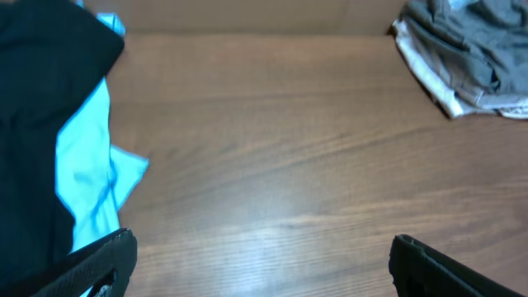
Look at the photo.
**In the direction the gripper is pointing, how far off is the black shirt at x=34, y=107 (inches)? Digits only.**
10

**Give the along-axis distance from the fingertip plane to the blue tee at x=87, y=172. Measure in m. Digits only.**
0.20

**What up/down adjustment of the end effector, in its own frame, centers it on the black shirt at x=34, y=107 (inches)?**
1 down

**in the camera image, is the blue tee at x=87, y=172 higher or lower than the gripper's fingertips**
higher

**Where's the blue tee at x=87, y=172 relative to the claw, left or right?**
left

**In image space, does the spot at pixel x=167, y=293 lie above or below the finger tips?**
below

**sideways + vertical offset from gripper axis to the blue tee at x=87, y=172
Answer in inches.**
8 left, 4 down

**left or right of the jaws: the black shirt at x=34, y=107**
left

